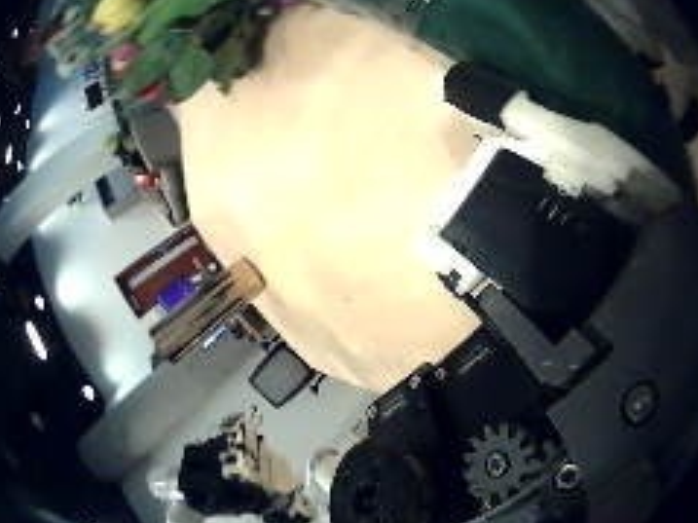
true distance pixel (x=349, y=404) to pixel (x=296, y=419): 0.58 m
pixel (x=349, y=404) depth (from camera): 2.16 m
far object pixel (x=351, y=115) vs pixel (x=313, y=425): Pixel (x=313, y=425)
pixel (x=296, y=419) z distance from camera: 2.04 m
line length pixel (x=182, y=127) to pixel (x=351, y=115): 0.43 m
range to pixel (x=258, y=194): 0.29 m
lens-to-pixel (x=249, y=363) distance: 2.34 m
